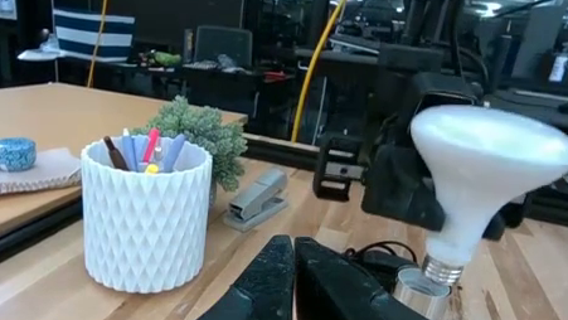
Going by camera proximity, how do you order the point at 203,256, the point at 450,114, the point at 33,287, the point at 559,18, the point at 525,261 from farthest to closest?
1. the point at 559,18
2. the point at 525,261
3. the point at 203,256
4. the point at 33,287
5. the point at 450,114

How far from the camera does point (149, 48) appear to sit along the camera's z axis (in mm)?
2557

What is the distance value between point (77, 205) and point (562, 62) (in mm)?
3808

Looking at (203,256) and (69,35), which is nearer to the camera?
(203,256)

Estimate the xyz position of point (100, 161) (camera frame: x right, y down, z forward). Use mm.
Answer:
(-165, 2, 352)

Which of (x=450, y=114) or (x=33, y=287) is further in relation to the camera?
(x=33, y=287)

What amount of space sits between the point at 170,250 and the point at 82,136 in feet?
1.805

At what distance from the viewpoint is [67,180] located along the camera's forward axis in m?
0.577

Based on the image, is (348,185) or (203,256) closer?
(348,185)

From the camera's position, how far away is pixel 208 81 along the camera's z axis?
2165 millimetres

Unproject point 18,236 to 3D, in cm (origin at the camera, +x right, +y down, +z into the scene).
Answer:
(-28.0, 8.0, 39.9)

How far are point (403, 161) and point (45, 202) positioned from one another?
0.452m

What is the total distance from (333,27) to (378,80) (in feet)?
2.561

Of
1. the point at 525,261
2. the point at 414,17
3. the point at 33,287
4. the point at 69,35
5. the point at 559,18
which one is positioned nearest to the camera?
the point at 33,287

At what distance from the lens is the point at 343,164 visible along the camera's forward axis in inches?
13.66

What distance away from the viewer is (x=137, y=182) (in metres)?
0.317

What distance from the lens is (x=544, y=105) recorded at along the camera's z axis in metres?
1.177

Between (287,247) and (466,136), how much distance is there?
18.6cm

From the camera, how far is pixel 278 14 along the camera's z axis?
3.598m

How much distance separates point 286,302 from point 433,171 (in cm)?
22.3

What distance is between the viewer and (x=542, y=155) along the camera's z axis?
0.776ft

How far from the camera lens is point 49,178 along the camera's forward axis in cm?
56.6

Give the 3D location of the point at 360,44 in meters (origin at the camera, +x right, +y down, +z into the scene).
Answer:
(0.214, -0.325, 1.205)
